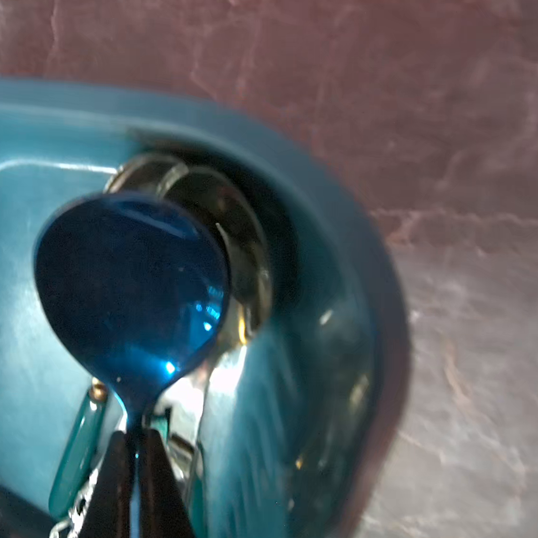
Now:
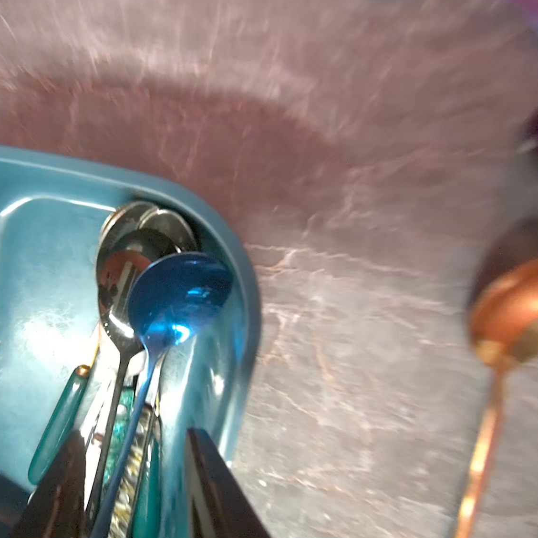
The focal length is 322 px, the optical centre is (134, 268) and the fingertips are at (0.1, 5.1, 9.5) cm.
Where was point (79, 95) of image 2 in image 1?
out of view
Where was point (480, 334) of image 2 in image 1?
out of view
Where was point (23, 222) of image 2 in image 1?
out of view
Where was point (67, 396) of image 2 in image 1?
[81, 420]
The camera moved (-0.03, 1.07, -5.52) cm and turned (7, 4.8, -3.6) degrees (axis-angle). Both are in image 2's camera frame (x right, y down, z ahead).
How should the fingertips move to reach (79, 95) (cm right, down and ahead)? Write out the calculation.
Match in image 1: out of view, so can't triangulate
Depth by eye ≈ 17.5 cm
Right of the camera ≈ -3.0 cm
Down from the camera ≈ -8.8 cm
From the fingertips = (right, down, depth) - fingertips = (-3.0, -8.8, 17.5) - (0.1, 5.1, 9.5) = (-3.1, -13.9, 8.0) cm
Would the fingertips close on that exact spot? no
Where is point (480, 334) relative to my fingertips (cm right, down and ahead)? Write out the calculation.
Match in image 1: out of view, so can't triangulate
Depth by eye ≈ 14.6 cm
Right of the camera ≈ 15.8 cm
Down from the camera ≈ 2.8 cm
From the fingertips = (right, down, depth) - fingertips = (15.8, 2.8, 14.6) - (0.1, 5.1, 9.5) = (15.7, -2.3, 5.1) cm
Would the fingertips close on that exact spot? no
